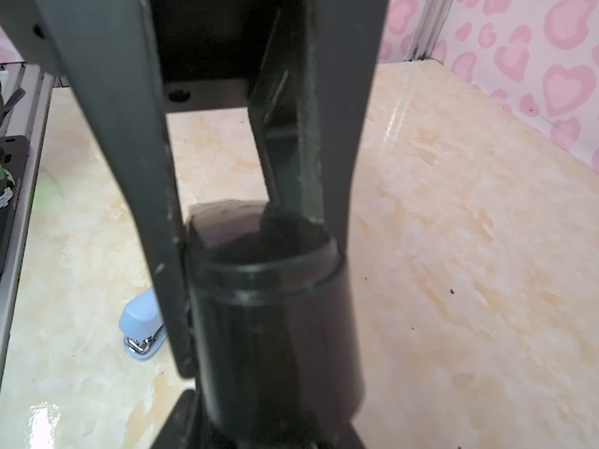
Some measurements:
The distance between the lens and the small light blue stapler seen at <142, 330> is 24.8 centimetres.
The straight-line distance between the small light blue stapler seen at <142, 330> and the surface at <22, 146> is 29.6 centimetres.
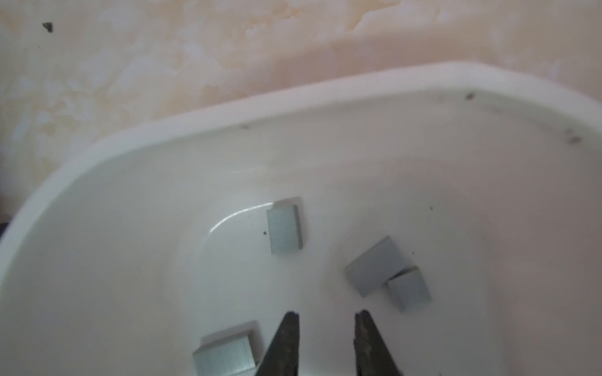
The distance between the lens and the staples seen at <284, 229> is 12.0 centimetres.
The straight-line distance between the surface at <440, 5> and the surface at <115, 31> is 17.0 centimetres.
